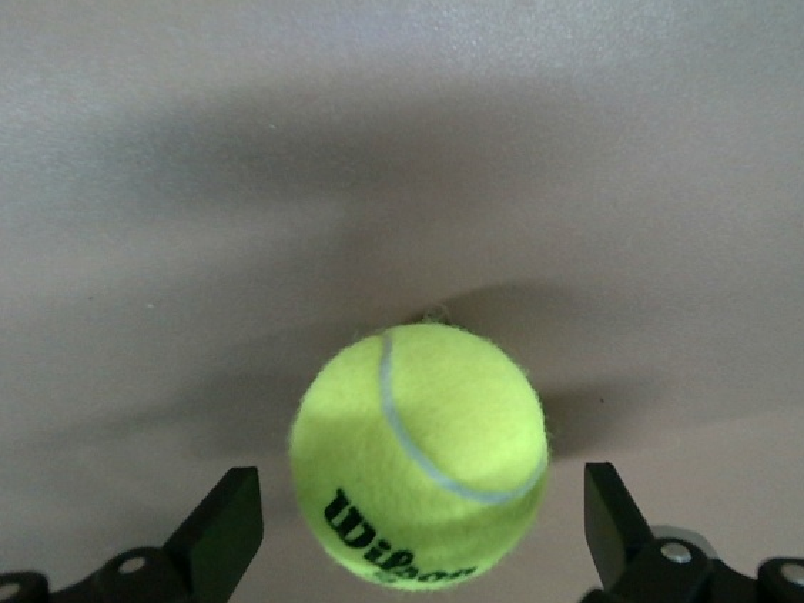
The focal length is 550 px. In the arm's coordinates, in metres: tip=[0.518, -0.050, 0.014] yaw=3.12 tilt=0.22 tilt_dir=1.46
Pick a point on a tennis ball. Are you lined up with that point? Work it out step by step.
Tennis ball: at (418, 458)
Where the gripper would land: (423, 476)
Gap right in the image ≈ 0.002 m
Gap up in the image ≈ 0.030 m
Image right, in the arm's axes = (cos(yaw), sin(yaw)) = (cos(3.12), sin(3.12)) = (-1.000, 0.022)
Image up, in the arm's axes = (-sin(yaw), cos(yaw)) = (-0.022, -1.000)
Move = gap right * image right + gap up * image up = 0.002 * (-1.000, 0.022) + 0.030 * (-0.022, -1.000) = (-0.003, -0.030) m
New position = tip + move = (0.518, -0.050) + (-0.003, -0.030) = (0.515, -0.080) m
Distance to move = sqrt((-0.003)^2 + (-0.030)^2) = 0.030 m
Lined up (within 0.02 m)? 0.030 >= 0.02, so no
